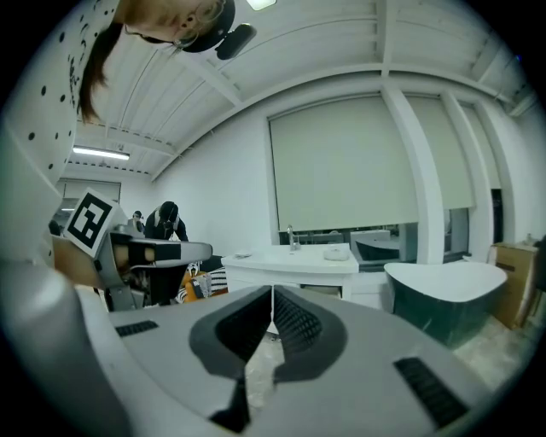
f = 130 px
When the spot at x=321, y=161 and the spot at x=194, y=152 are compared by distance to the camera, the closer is the spot at x=321, y=161.
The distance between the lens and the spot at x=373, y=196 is 1.1 metres.
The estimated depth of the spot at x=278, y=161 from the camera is 1.5 metres.
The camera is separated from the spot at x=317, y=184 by 1.3 metres.
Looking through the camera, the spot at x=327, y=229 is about 1.3 metres away.
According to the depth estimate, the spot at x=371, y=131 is 1.1 metres from the camera.
